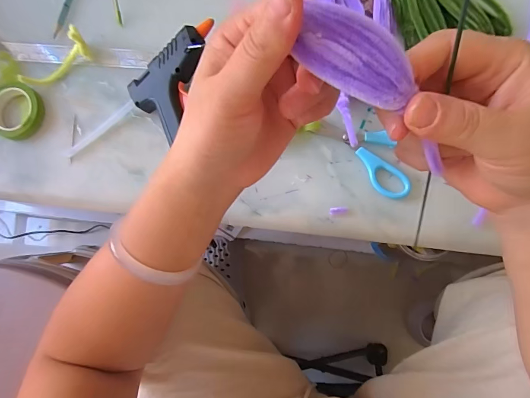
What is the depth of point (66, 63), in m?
0.349
